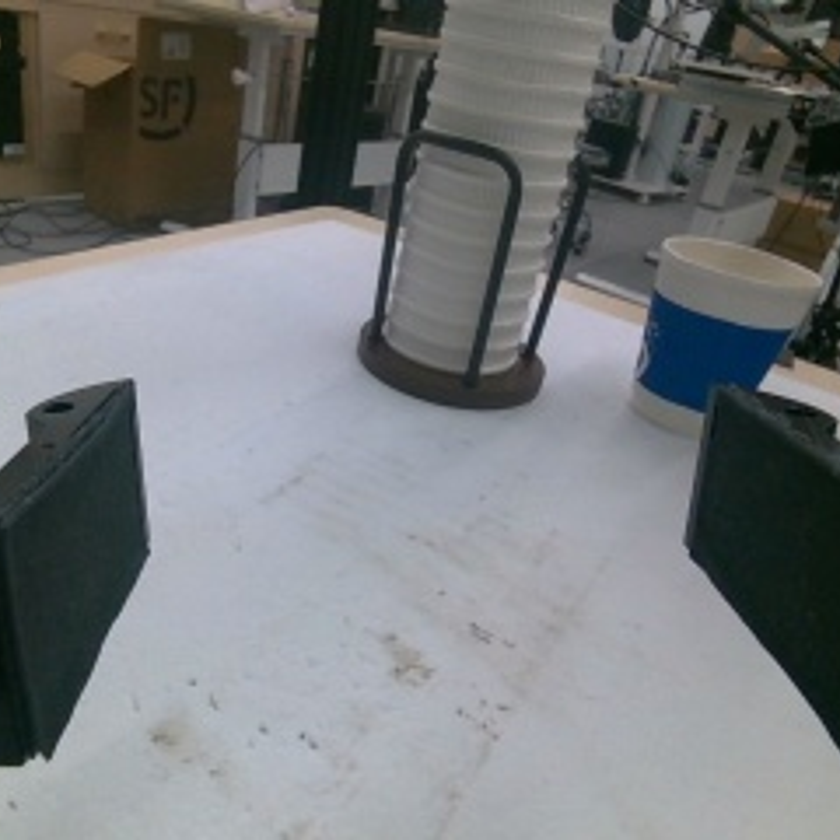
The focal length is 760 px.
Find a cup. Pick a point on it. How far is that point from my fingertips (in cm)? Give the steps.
Where the fingertips would meet: pixel (415, 469), depth ≈ 11.4 cm
Cup: pixel (733, 295), depth ≈ 36.6 cm
Ahead = object depth - fingertip depth = 36.6 - 11.4 = 25.2 cm
Right of the fingertips ≈ 17.5 cm
Down from the fingertips ≈ -6.7 cm
Total distance = √(ahead² + right² + down²) = √(25.2² + 17.5² + (-6.7)²) = 31.4 cm
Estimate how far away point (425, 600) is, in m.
0.27
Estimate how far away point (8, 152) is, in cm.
260.3
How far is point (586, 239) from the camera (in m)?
3.43
